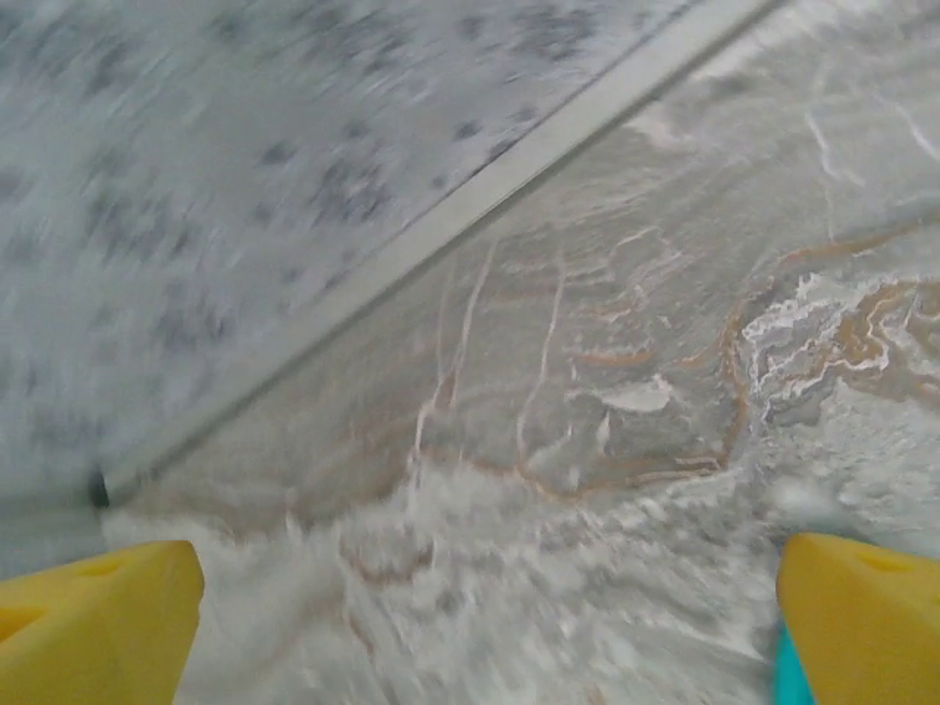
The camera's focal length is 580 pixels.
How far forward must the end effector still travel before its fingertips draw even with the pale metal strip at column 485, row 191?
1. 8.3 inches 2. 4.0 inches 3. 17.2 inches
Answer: 1
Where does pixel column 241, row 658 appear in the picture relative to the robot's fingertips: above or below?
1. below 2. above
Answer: 1
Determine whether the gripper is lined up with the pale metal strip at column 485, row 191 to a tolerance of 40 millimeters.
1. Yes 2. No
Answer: 1
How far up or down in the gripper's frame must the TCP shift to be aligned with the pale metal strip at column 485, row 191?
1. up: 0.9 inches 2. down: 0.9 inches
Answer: 1
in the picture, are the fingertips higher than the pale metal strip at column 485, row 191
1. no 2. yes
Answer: 1
